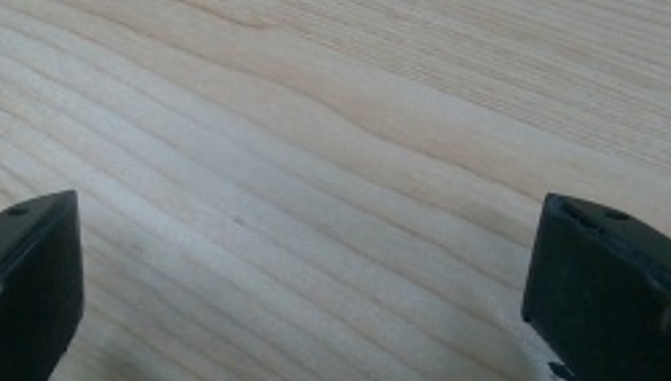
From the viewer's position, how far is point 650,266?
0.076m

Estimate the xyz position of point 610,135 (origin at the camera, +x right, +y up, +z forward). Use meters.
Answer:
(0.059, 0.012, 0.138)

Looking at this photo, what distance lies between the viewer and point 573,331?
8.8 cm

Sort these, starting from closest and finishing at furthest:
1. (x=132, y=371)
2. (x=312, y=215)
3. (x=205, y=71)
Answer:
(x=132, y=371), (x=312, y=215), (x=205, y=71)

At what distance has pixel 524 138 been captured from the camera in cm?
13.6

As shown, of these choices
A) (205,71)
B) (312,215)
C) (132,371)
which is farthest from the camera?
(205,71)

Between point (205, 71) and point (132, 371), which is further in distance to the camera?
point (205, 71)

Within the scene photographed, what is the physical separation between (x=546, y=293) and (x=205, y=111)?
0.081 metres

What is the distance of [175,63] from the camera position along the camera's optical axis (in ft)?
0.464

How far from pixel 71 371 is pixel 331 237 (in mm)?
56

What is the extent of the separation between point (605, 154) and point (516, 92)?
0.023 metres

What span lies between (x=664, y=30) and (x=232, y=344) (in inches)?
5.15

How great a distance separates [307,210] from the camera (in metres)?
0.121

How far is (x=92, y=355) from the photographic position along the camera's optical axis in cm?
10.1

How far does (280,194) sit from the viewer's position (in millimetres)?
123

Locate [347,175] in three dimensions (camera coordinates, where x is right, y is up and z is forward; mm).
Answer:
(2, 3, 127)

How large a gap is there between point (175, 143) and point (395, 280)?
0.056 m

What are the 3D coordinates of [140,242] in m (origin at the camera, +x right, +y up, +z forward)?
(-0.040, -0.011, 0.114)

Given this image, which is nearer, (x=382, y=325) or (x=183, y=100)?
(x=382, y=325)

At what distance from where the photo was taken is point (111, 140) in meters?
0.127

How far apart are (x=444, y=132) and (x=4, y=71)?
108 mm

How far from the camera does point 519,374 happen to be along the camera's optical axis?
0.107 m

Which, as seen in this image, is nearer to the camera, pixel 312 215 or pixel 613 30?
pixel 312 215
